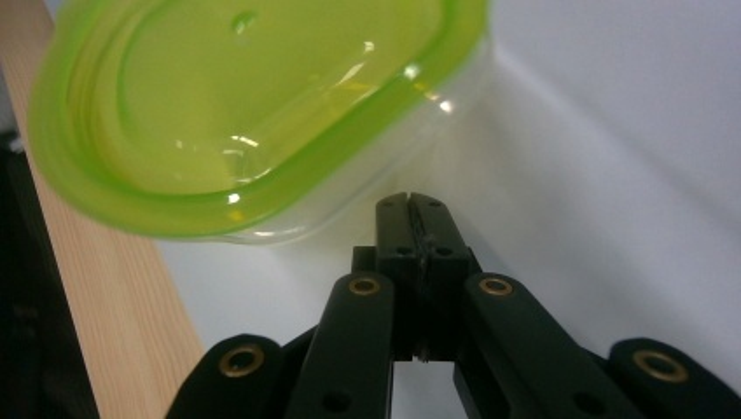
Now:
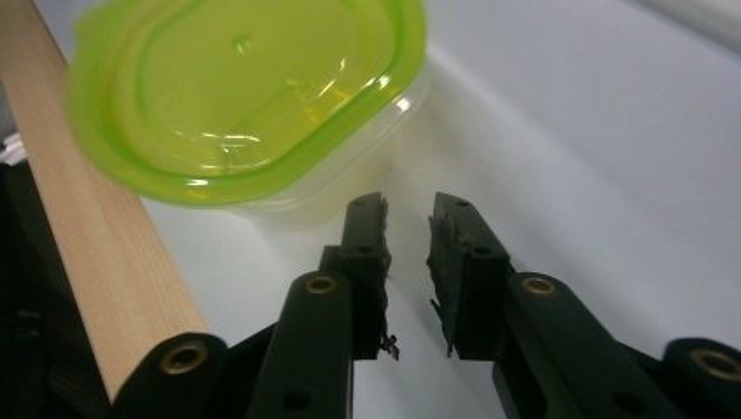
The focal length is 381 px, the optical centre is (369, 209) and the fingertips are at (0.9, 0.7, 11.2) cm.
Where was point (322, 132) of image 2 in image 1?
[344, 127]
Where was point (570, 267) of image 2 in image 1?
[625, 289]
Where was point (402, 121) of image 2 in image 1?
[449, 124]
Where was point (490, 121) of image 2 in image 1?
[548, 124]
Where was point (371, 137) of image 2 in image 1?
[410, 140]
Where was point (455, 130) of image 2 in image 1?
[509, 135]
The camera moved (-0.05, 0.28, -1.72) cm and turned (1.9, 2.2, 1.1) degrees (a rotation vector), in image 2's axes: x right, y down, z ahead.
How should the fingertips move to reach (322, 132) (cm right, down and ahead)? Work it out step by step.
Same point in image 1: (344, 127)
Lens distortion: small
Without the rotation = (344, 127) rotated by (-1.9, -2.2, -1.1) degrees = (328, 141)
Shift in y = 141 − 132 = 9 px, too small to triangulate
Depth by eye ≈ 9.2 cm
Right of the camera = (x − centre x) × depth ÷ focal length = (322 − 369) × 9.2 ÷ 381 = -1.1 cm
Down from the camera = (y − centre y) × depth ÷ focal length = (132 − 209) × 9.2 ÷ 381 = -1.9 cm
Offset = (right, down, depth) − fingertips = (-1.1, -1.9, 9.2) − (0.9, 0.7, 11.2) = (-2.0, -2.6, -2.0) cm
Between the fingers? no
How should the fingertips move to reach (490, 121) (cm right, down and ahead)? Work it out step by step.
Same point in image 1: (548, 124)
Lens distortion: too large to triangulate
Depth by eye ≈ 15.8 cm
Right of the camera = (x − centre x) × depth ÷ focal length = (490 − 369) × 15.8 ÷ 381 = 5.0 cm
Down from the camera = (y − centre y) × depth ÷ focal length = (121 − 209) × 15.8 ÷ 381 = -3.6 cm
Offset = (right, down, depth) − fingertips = (5.0, -3.6, 15.8) − (0.9, 0.7, 11.2) = (4.1, -4.3, 4.6) cm
Between the fingers? no
